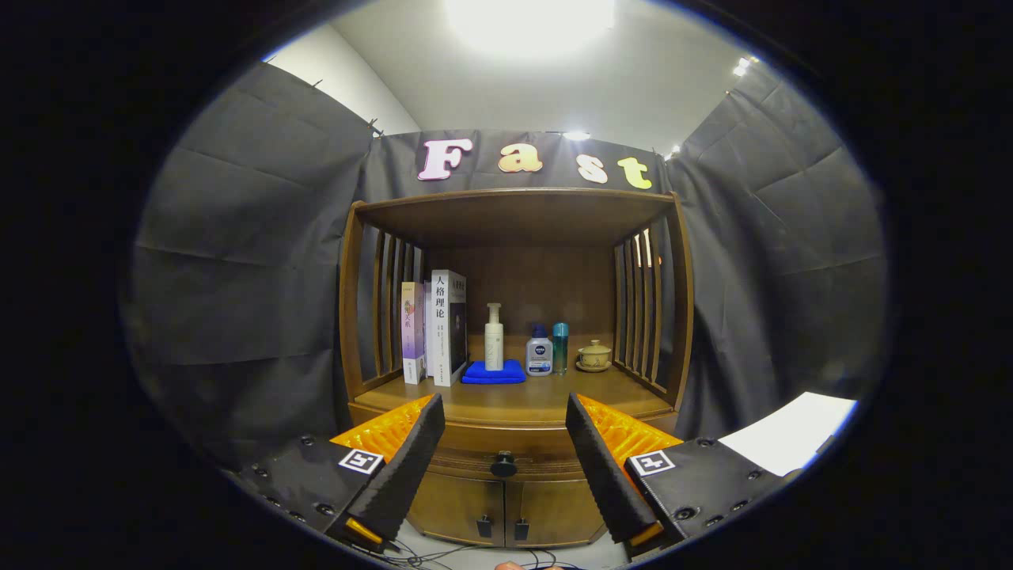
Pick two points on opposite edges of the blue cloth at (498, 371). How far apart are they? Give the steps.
Physical size ≈ 12.2 cm
Edges: (465, 371), (523, 371)
Apparent size = 523 - 465 = 58 px
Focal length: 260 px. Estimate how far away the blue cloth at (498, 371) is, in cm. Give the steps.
Depth = focal length × physical size / apparent size = 260 × 12.2 / 58 = 54.7 cm
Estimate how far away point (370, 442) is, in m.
0.08
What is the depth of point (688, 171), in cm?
103.2
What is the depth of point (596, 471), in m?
0.08
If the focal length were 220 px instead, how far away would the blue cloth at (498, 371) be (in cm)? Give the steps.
Depth = focal length × physical size / apparent size = 220 × 12.2 / 58 = 46.3 cm
